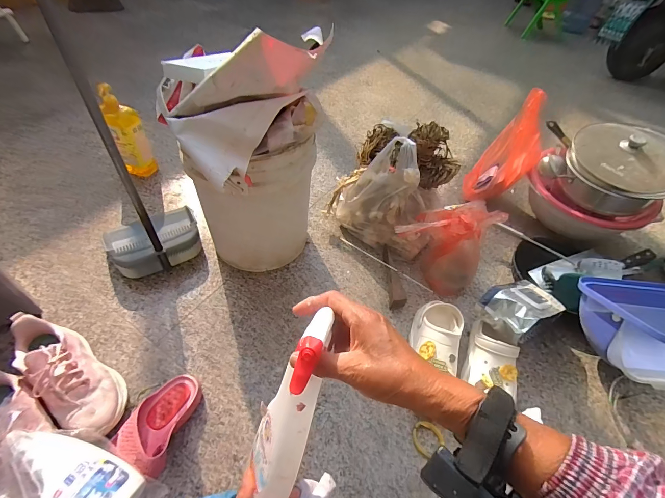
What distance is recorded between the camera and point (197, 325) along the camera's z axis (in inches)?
30.77

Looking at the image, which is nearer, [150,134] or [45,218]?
[45,218]

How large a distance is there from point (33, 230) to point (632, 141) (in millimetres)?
1664

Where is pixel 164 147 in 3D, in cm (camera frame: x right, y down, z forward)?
(-63.9, -38.8, 126.9)

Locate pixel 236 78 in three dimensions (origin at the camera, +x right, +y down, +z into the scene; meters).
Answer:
(-0.150, -0.266, 0.518)

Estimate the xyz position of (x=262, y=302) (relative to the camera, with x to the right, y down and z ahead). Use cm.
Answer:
(-17.6, 13.4, 83.4)

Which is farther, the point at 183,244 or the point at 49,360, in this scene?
the point at 183,244

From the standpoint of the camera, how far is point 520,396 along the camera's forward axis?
74.1cm

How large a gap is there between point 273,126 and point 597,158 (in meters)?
0.899

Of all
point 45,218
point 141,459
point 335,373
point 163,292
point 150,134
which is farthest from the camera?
point 150,134

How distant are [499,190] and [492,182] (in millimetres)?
33

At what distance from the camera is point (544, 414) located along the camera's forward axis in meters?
0.719

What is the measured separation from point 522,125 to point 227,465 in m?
1.181

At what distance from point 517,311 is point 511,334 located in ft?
0.170

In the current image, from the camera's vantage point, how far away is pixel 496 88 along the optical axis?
1976 millimetres

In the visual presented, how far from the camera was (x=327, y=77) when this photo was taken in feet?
5.911

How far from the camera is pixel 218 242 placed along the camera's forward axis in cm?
87.8

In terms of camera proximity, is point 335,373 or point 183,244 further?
point 183,244

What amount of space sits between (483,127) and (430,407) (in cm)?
165.6

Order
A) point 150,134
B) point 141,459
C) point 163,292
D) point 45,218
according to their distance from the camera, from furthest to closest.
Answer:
point 150,134 > point 45,218 > point 163,292 > point 141,459

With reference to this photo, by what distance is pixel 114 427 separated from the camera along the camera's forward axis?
0.601m

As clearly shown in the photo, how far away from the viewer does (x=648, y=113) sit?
1.938 meters

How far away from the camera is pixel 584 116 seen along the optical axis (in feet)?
6.099
